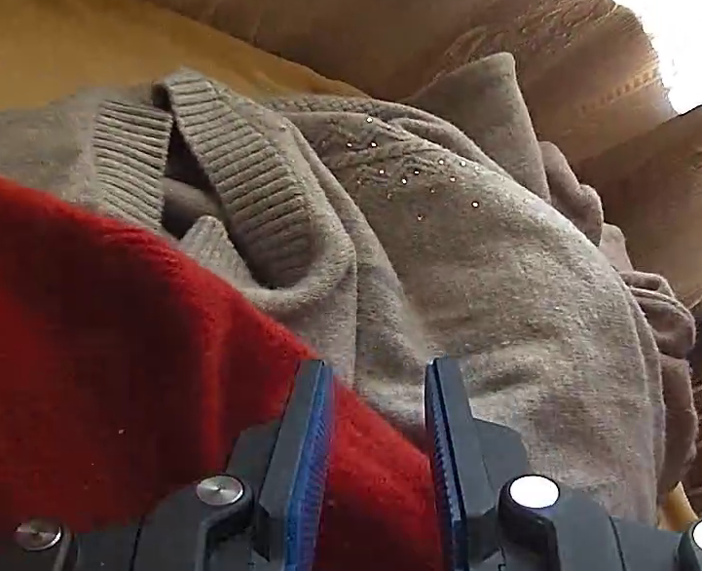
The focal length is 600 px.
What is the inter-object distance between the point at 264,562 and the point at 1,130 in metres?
0.144

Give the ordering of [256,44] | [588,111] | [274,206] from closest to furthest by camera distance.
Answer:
[274,206]
[256,44]
[588,111]

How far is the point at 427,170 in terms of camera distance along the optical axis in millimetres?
206

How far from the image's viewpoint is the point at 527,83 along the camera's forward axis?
1.270ft

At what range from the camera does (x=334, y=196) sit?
191 millimetres

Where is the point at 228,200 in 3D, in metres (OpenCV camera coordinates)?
(-0.036, -0.024, 0.170)

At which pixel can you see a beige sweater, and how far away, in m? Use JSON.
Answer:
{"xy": [422, 236], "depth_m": 0.201}

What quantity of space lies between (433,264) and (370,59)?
0.194 meters

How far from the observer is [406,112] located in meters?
0.246

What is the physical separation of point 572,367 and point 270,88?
21.1cm

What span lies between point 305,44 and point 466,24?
9.5 cm

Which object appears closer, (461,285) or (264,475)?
(264,475)

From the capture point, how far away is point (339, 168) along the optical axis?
0.209 m

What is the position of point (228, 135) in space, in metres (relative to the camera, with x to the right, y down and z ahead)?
(-0.038, -0.045, 0.177)

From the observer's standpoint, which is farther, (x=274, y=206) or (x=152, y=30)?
(x=152, y=30)

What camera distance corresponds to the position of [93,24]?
227mm

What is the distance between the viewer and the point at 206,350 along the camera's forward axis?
12.1 cm

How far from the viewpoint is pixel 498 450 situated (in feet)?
0.311
